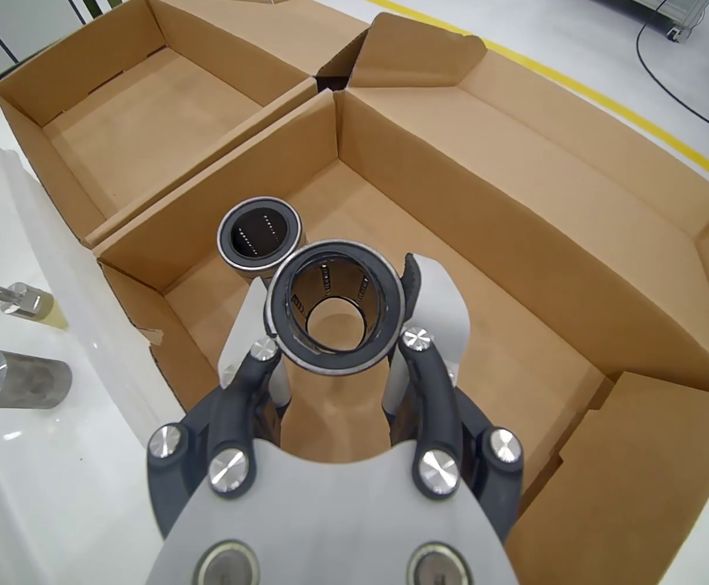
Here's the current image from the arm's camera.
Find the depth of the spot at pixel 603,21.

The camera is 144.1 cm from the spot at pixel 603,21.

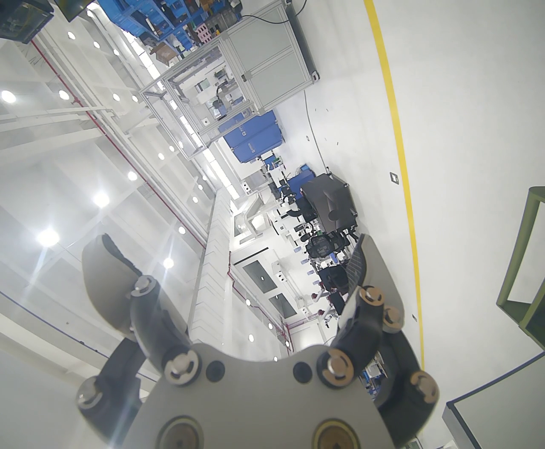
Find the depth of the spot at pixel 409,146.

The camera is 136.6 cm from the spot at pixel 409,146.

